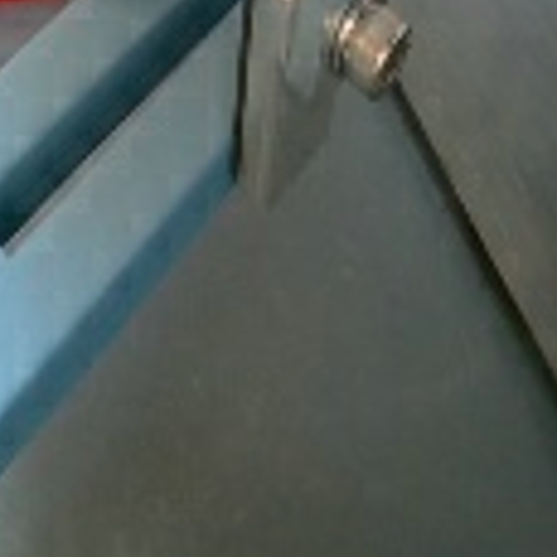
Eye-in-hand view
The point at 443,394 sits 24.0 centimeters from the camera.
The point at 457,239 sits 26.7 centimeters from the camera.
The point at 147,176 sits 13.3 centimeters from the camera.
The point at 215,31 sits 14.5 centimeters from the camera.
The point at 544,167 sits 25.0 centimeters from the camera.
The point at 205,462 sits 21.5 centimeters from the camera.
